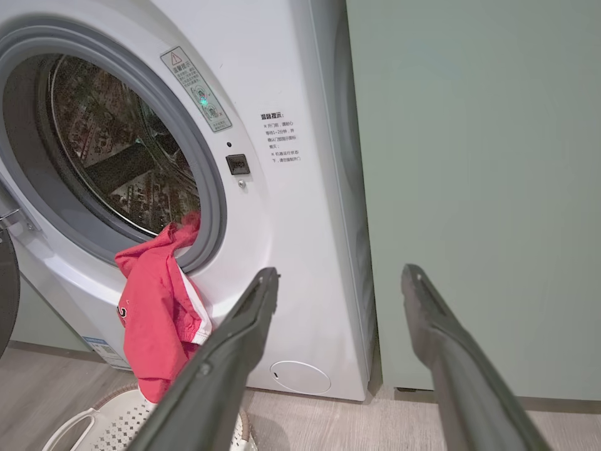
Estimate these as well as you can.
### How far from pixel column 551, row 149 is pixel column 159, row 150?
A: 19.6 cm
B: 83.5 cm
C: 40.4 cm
B

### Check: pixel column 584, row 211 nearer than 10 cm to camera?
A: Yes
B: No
B

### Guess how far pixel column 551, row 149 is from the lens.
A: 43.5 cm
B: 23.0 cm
B

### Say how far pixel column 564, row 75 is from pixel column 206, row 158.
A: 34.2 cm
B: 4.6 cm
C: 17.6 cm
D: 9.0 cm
A

